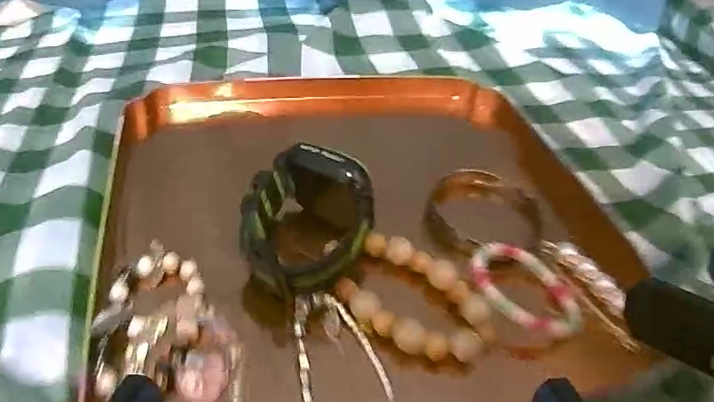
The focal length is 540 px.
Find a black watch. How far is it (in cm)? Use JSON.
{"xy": [325, 181], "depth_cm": 23.9}
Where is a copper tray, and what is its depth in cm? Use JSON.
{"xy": [189, 149], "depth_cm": 30.9}
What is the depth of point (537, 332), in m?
0.222
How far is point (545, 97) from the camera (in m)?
0.394
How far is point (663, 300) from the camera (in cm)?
13.4
